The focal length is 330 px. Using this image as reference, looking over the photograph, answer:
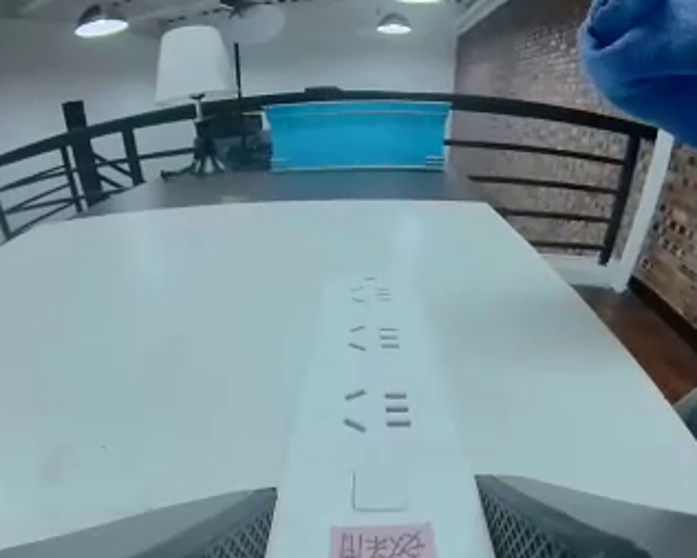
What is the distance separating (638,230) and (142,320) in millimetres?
2229

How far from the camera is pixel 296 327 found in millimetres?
209

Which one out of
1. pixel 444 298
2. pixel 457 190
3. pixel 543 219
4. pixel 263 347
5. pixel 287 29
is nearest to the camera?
pixel 263 347

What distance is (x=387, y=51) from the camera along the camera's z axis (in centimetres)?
433.8

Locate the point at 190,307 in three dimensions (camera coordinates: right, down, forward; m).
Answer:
(-0.119, 0.020, 0.237)

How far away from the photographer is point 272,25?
4.141 metres

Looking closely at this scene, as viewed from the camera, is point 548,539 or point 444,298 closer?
point 548,539

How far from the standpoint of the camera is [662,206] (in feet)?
4.575

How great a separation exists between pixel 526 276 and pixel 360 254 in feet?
0.483

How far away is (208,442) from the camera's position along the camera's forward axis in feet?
0.440

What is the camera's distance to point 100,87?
136.11 inches

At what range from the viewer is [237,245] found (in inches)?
13.48

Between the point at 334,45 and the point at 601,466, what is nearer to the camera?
the point at 601,466

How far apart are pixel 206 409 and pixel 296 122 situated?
68.5 cm

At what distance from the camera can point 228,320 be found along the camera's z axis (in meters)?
0.219

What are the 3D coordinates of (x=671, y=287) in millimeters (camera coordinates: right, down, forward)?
(1738, 11, 1353)

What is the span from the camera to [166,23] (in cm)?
391.1

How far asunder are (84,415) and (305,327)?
0.139 metres

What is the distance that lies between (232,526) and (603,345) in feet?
0.726

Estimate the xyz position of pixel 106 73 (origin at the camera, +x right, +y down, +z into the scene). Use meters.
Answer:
(-3.139, -2.726, 3.491)

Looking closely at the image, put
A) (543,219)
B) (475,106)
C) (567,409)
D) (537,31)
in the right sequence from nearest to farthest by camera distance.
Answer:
1. (567,409)
2. (475,106)
3. (543,219)
4. (537,31)

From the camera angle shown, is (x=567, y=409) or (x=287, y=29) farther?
(x=287, y=29)

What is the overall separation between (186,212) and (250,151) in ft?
1.882
